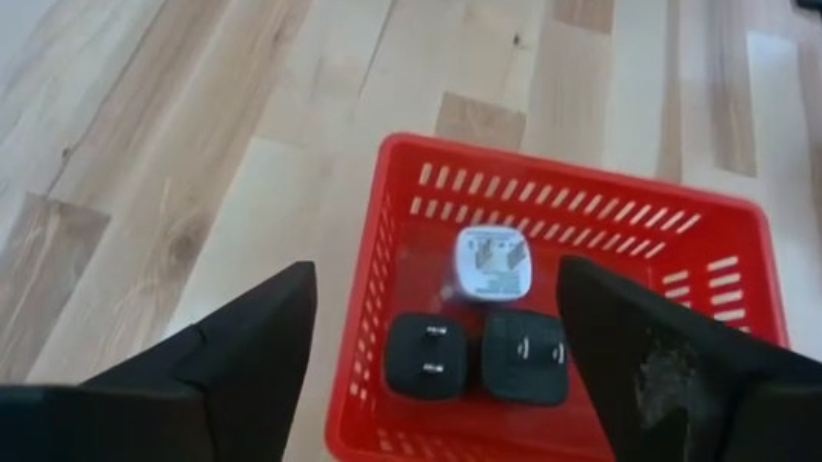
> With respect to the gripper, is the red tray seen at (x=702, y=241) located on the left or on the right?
My answer: right.
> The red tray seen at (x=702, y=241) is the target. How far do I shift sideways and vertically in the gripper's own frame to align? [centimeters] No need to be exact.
It's 12 cm to the right and 4 cm down in the gripper's frame.
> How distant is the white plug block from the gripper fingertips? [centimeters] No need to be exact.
Distance is 9 cm.
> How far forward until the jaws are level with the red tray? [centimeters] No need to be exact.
About 9 cm.
